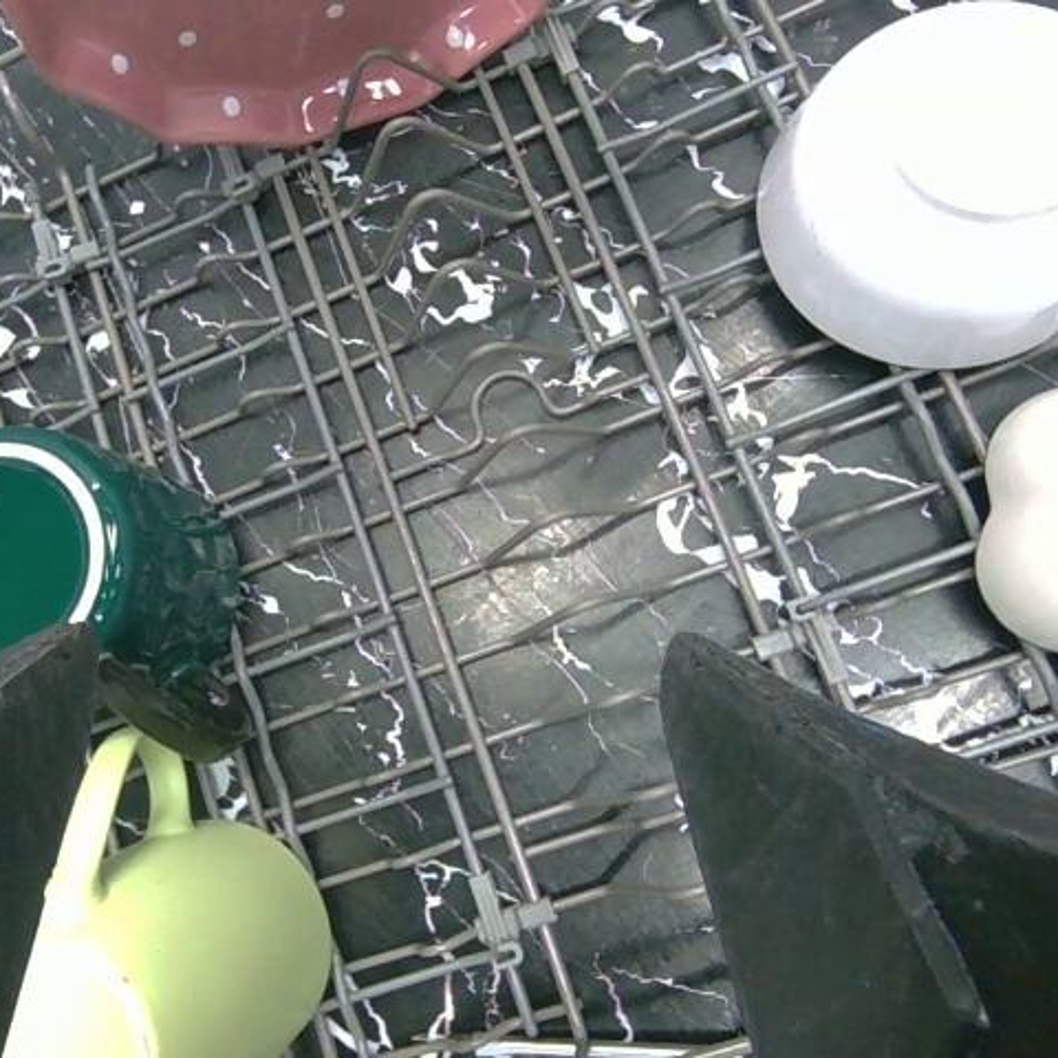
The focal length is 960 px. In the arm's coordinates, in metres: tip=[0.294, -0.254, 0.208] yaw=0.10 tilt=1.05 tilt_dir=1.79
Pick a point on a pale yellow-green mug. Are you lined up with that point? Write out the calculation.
Pale yellow-green mug: at (177, 970)
Going straight down, the gripper lands at: (491, 675)
Offset right in the picture ≈ -0.072 m
Offset up in the picture ≈ -0.077 m
Picture right, in the arm's axes = (cos(yaw), sin(yaw)) = (cos(0.10), sin(0.10)) = (0.995, 0.100)
Picture up, in the arm's axes = (-sin(yaw), cos(yaw)) = (-0.100, 0.995)
Move = offset right × picture right + offset up × picture up = -0.072 × (0.995, 0.100) + (-0.077) × (-0.100, 0.995) = (-0.064, -0.084) m
Target = tip + move = (0.294, -0.254) + (-0.064, -0.084) = (0.230, -0.338) m
Length of the move = √((-0.064)² + (-0.084)²) = 0.106 m
Lined up (within 0.02 m)? 0.106 ≥ 0.02, so no
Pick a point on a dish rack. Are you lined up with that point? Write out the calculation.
Dish rack: at (404, 320)
Going straight down, the gripper lands at: (491, 675)
Offset right in the picture ≈ -0.030 m
Offset up in the picture ≈ 0.132 m
Picture right, in the arm's axes = (cos(yaw), sin(yaw)) = (cos(0.10), sin(0.10)) = (0.995, 0.100)
Picture up, in the arm's axes = (-sin(yaw), cos(yaw)) = (-0.100, 0.995)
Move = offset right × picture right + offset up × picture up = -0.030 × (0.995, 0.100) + 0.132 × (-0.100, 0.995) = (-0.043, 0.128) m
Target = tip + move = (0.294, -0.254) + (-0.043, 0.128) = (0.251, -0.126) m
Length of the move = √((-0.043)² + 0.128²) = 0.135 m
Lined up (within 0.02 m)? 0.135 ≥ 0.02, so no
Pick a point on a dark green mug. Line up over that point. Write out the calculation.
Dark green mug: at (47, 538)
Going straight down, the gripper lands at: (491, 675)
Offset right in the picture ≈ -0.116 m
Offset up in the picture ≈ 0.037 m
Picture right, in the arm's axes = (cos(yaw), sin(yaw)) = (cos(0.10), sin(0.10)) = (0.995, 0.100)
Picture up, in the arm's axes = (-sin(yaw), cos(yaw)) = (-0.100, 0.995)
Move = offset right × picture right + offset up × picture up = -0.116 × (0.995, 0.100) + 0.037 × (-0.100, 0.995) = (-0.119, 0.025) m
Target = tip + move = (0.294, -0.254) + (-0.119, 0.025) = (0.175, -0.229) m
Length of the move = √((-0.119)² + 0.025²) = 0.122 m
Lined up before moving (within 0.02 m)? 0.122 ≥ 0.02, so no
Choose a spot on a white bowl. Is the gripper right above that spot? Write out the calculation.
White bowl: at (962, 170)
Going straight down, the gripper lands at: (491, 675)
Offset right in the picture ≈ 0.138 m
Offset up in the picture ≈ 0.137 m
Picture right, in the arm's axes = (cos(yaw), sin(yaw)) = (cos(0.10), sin(0.10)) = (0.995, 0.100)
Picture up, in the arm's axes = (-sin(yaw), cos(yaw)) = (-0.100, 0.995)
Move = offset right × picture right + offset up × picture up = 0.138 × (0.995, 0.100) + 0.137 × (-0.100, 0.995) = (0.124, 0.150) m
Target = tip + move = (0.294, -0.254) + (0.124, 0.150) = (0.418, -0.104) m
Length of the move = √(0.124² + 0.150²) = 0.195 m
Lined up (within 0.02 m)? 0.195 ≥ 0.02, so no
